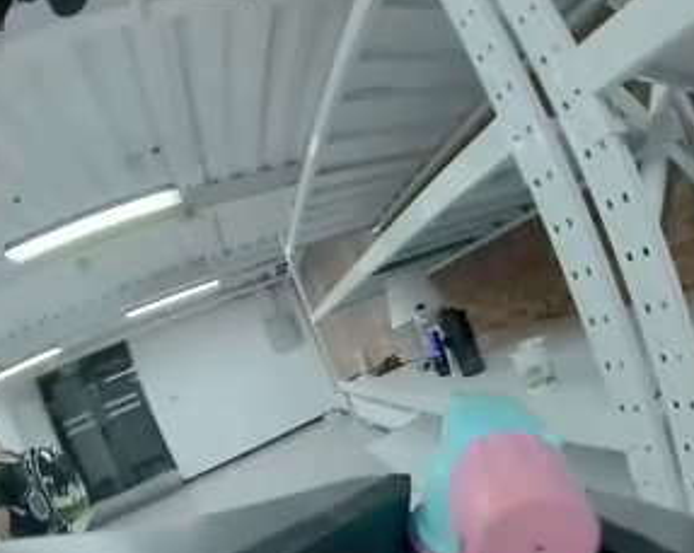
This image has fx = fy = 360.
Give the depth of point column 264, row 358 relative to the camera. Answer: 21.1ft.
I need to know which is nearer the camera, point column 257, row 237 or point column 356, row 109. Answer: Point column 356, row 109.
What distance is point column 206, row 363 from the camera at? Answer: 20.4ft.
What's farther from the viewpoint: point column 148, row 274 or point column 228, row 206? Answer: Point column 148, row 274.
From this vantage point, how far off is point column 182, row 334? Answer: 20.5ft.
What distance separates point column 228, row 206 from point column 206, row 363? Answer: 11.7ft.
